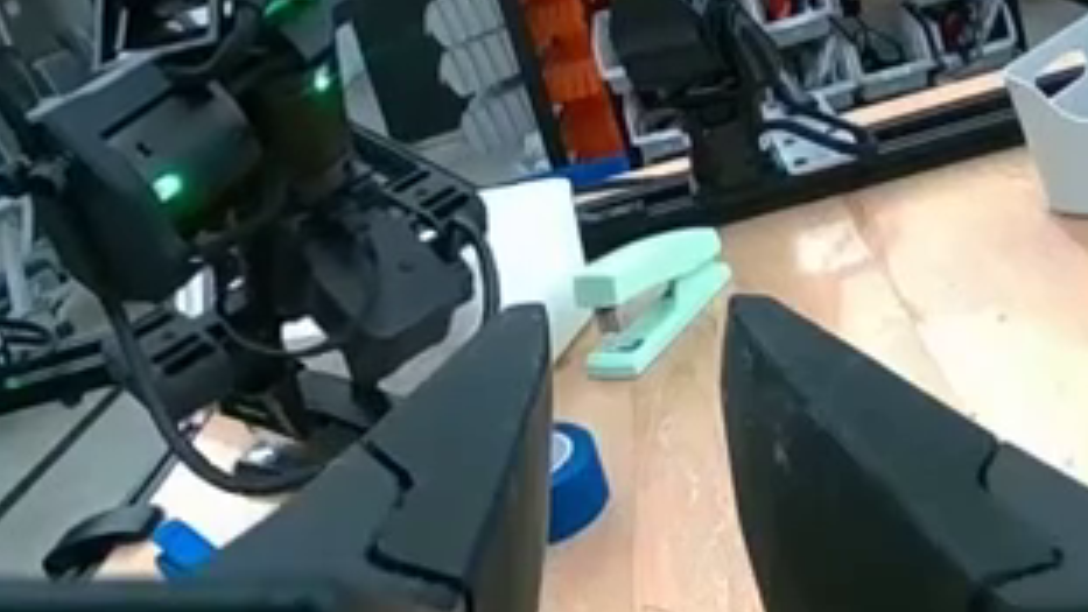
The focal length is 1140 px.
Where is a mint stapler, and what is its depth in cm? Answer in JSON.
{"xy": [652, 285], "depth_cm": 60.8}
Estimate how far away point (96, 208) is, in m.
0.393
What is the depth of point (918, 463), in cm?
7.1
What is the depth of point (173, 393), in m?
0.454
